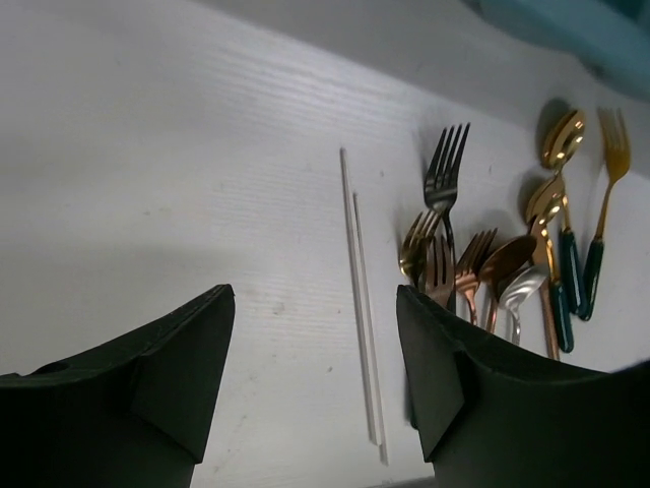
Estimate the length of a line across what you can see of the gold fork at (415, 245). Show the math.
Actual size ≈ 4.8 cm
Endpoints: (406, 276), (427, 210)
Size in the image = √((427 − 406)² + (276 − 210)²) = 69 px
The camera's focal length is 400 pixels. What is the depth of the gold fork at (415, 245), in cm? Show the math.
Depth = focal length × actual size ÷ size in the image = 400 × 4.8 ÷ 69 = 27.8 cm
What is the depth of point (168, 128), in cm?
19.6
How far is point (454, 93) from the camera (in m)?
0.26
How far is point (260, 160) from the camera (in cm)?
21.9
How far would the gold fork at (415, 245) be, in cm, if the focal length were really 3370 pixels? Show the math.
Depth = focal length × actual size ÷ size in the image = 3370 × 4.8 ÷ 69 = 234.4 cm
